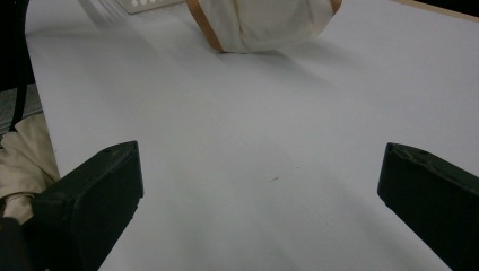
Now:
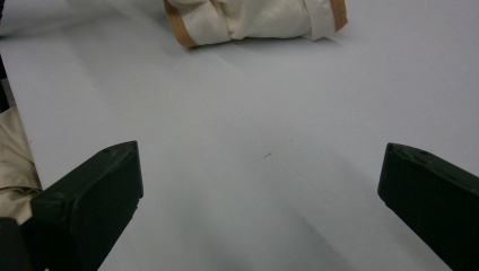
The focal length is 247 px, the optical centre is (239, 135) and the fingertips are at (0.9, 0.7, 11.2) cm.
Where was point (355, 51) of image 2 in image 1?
[357, 80]
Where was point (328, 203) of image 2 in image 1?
[328, 227]
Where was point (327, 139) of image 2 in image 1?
[329, 167]
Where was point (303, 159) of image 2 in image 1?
[307, 185]
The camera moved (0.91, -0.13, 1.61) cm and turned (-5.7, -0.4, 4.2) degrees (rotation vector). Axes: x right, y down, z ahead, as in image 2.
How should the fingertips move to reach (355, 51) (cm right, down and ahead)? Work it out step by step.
Match in image 1: (357, 80)
Lens distortion: small
Without the rotation = (357, 80) rotated by (5.7, 0.4, -4.2) degrees = (357, 44)
Disparity in y = 44 − 51 = -7 px, too small to triangulate
Estimated depth ≈ 21.4 cm
Right of the camera ≈ 10.2 cm
Down from the camera ≈ -7.3 cm
From the fingertips = (right, down, depth) − fingertips = (10.2, -7.3, 21.4) − (0.9, 0.7, 11.2) = (9.3, -8.0, 10.2) cm
Between the fingers? no
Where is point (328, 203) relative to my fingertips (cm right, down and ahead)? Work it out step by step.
Match in image 1: (328, 227)
Lens distortion: small
Without the rotation = (328, 227) rotated by (5.7, 0.4, -4.2) degrees = (333, 194)
Disparity in y = 194 − 203 = -9 px, too small to triangulate
Estimated depth ≈ 13.4 cm
Right of the camera = (x − centre x) × depth ÷ focal length = (328 − 239) × 13.4 ÷ 247 = 4.8 cm
Down from the camera = (y − centre y) × depth ÷ focal length = (203 − 135) × 13.4 ÷ 247 = 3.7 cm
From the fingertips = (right, down, depth) − fingertips = (4.8, 3.7, 13.4) − (0.9, 0.7, 11.2) = (3.9, 3.0, 2.2) cm
Between the fingers? no
